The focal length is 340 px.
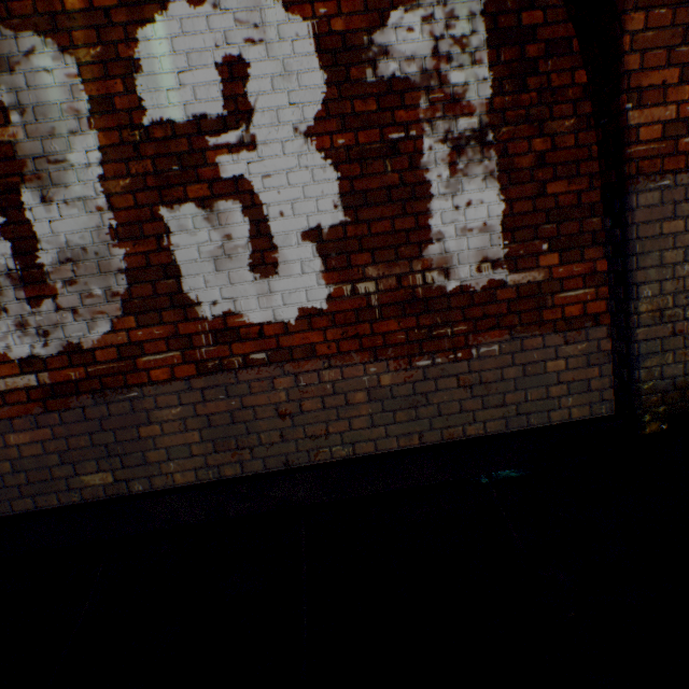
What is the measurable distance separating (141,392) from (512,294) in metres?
2.58

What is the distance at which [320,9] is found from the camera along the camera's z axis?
6.73 feet

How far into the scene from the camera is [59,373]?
7.35 ft

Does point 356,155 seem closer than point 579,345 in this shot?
Yes

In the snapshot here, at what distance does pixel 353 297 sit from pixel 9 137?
2263 millimetres

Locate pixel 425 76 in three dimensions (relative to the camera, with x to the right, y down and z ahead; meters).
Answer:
(0.50, -1.66, 2.13)

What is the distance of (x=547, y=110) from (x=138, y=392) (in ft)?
10.6

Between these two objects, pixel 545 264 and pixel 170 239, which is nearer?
pixel 170 239

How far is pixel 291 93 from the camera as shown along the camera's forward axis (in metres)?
2.10

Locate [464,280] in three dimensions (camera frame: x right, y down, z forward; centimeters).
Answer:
(81, -43, 231)

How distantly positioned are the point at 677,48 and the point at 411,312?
2.06 metres

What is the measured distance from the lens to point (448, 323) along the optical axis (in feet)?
7.68

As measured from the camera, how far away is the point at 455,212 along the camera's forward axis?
225cm

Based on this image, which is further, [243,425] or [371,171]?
[243,425]

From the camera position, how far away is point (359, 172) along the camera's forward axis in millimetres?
2184

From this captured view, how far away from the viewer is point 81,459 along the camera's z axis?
2.32 m

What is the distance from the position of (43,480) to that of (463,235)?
3.26 metres

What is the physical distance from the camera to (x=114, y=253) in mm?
2164

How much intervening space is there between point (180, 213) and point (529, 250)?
7.47 feet

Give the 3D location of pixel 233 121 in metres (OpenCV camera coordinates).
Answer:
(-0.68, -1.36, 2.10)

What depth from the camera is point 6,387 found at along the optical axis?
2.23 metres
